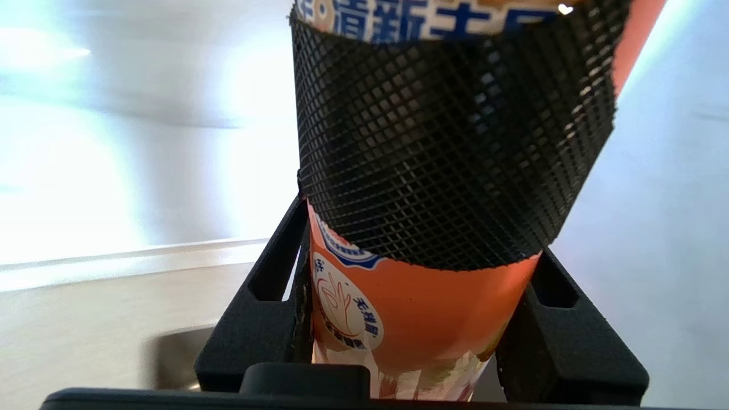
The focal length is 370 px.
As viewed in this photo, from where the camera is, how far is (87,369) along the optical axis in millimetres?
446

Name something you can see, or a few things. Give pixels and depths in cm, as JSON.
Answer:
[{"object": "printed bottle", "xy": [422, 319], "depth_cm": 7.8}]

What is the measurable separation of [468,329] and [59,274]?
0.584 metres

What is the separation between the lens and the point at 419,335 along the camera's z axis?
0.266 ft

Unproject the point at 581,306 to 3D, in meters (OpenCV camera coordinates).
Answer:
(0.051, 0.023, 0.087)

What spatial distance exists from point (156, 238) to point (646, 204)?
2.194 feet

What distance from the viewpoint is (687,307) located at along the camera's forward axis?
0.470 m

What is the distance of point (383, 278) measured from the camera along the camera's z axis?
75mm

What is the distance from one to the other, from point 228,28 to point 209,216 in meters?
0.248

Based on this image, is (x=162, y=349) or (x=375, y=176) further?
(x=162, y=349)

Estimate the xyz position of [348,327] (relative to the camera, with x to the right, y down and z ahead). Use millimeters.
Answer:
(-4, 28, 87)

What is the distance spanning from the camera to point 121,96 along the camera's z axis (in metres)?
0.353

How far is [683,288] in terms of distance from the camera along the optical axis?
473mm

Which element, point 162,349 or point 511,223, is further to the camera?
point 162,349

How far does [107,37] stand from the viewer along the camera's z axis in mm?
315

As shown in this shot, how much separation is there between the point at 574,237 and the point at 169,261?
2.082ft

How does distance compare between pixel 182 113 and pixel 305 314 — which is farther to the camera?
pixel 182 113

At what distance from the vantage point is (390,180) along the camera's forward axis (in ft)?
0.205
